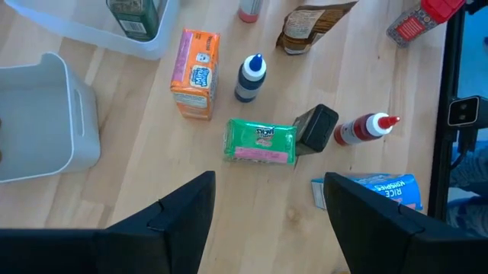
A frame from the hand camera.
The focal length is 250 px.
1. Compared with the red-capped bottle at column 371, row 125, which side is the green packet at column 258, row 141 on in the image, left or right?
Left.
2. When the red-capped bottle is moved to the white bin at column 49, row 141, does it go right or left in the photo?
Left.
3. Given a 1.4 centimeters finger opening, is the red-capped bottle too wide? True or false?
True.
